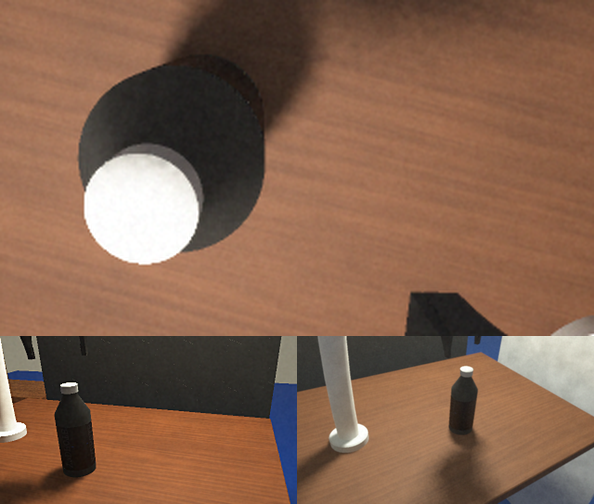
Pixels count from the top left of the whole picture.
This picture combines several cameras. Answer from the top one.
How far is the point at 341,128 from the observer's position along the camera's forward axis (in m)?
0.322

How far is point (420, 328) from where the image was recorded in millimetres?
100

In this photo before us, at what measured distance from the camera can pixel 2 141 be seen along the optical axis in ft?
1.022

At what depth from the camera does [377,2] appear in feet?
1.012

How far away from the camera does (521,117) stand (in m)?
0.327

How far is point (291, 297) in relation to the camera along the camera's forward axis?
34.3cm

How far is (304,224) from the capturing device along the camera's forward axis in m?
0.333

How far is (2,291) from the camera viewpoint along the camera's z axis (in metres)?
0.331

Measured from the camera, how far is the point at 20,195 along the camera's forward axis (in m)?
0.319
